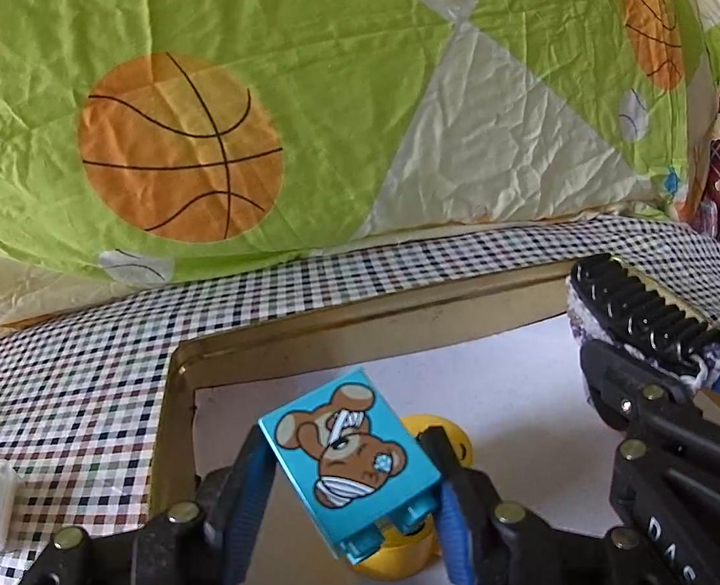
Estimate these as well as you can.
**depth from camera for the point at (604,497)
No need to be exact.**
approx. 5 inches

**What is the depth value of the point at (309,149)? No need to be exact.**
approx. 12 inches

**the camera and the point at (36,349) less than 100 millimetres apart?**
nope

